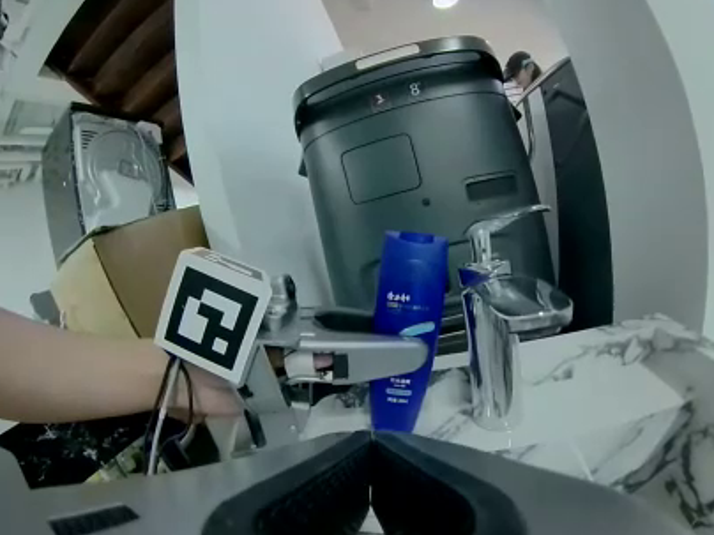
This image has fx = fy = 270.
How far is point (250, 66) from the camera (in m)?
0.64
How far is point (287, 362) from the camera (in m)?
0.17
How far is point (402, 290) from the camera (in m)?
0.18
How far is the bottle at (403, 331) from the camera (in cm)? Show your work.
Actual size ≈ 4.6 cm
Opposite edges: (375, 329), (437, 335)
Size in the image = √((437 - 375)² + (335 - 329)²) = 62 px
Depth = focal length × actual size / size in the image = 270 × 4.6 / 62 = 20.0 cm
